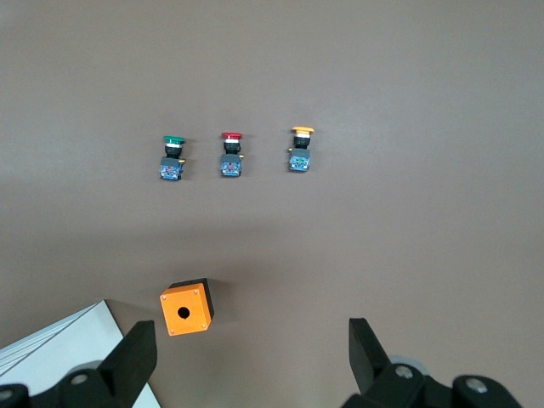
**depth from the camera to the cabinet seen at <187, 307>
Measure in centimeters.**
~58.3 cm

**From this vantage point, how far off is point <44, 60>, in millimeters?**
~603 mm

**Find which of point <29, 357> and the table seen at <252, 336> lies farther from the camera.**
The table seen at <252, 336>

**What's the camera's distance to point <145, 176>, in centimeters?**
~62.2 cm

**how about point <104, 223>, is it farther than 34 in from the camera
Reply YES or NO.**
NO

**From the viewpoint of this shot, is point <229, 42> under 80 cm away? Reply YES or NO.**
YES

